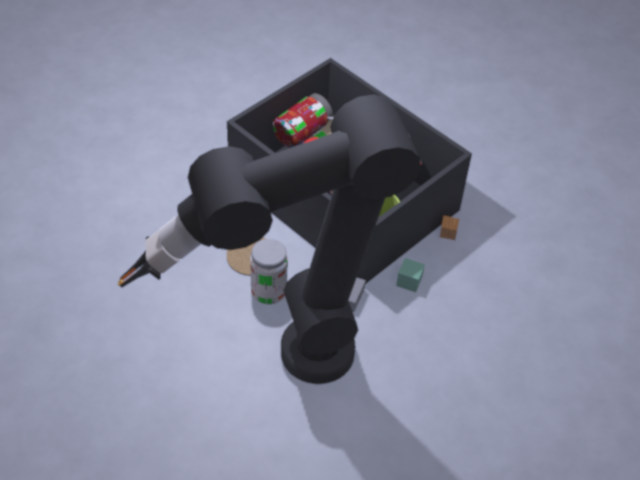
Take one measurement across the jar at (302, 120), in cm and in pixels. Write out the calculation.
Real span ≈ 12.9 cm
Edge pixels: (278, 138), (327, 103)
Apparent span = √((327 - 278)² + (138 - 103)²) = 60 px
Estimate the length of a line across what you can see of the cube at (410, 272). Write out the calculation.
Real span ≈ 5.5 cm
Edge pixels: (406, 288), (414, 261)
Apparent span = √((414 - 406)² + (288 - 261)²) = 28 px
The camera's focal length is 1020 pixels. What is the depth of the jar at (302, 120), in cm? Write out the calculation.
Depth = focal length × real span / apparent span = 1020 × 12.9 / 60 = 219.3 cm
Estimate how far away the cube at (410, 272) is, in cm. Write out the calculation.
Depth = focal length × real span / apparent span = 1020 × 5.5 / 28 = 200.4 cm
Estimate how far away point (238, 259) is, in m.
2.048
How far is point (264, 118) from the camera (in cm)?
214.4
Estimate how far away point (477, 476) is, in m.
1.761
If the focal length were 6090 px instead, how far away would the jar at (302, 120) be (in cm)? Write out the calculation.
Depth = focal length × real span / apparent span = 6090 × 12.9 / 60 = 1309.3 cm
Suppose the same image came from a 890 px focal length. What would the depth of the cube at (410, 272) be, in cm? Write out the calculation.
Depth = focal length × real span / apparent span = 890 × 5.5 / 28 = 174.8 cm
